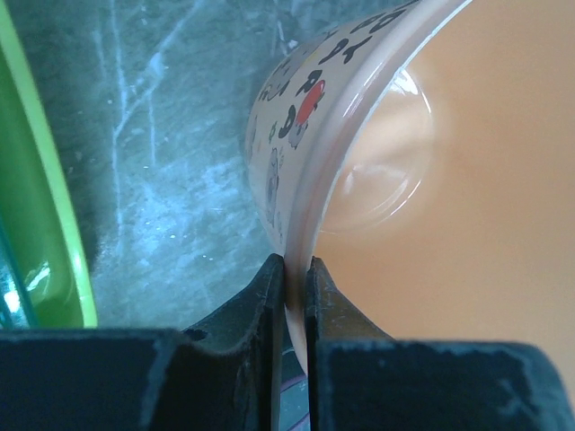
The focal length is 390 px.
<question>What's the range from the camera to the point at column 120, row 198 (metres)?</question>
<answer>0.340</answer>
<question>Checking: how far is the point at column 93, row 277 from my camera right now (metres)?</question>
<answer>0.351</answer>
<question>Depth of the point at column 385, row 391 from the viewer (metres)?</question>
<answer>0.031</answer>
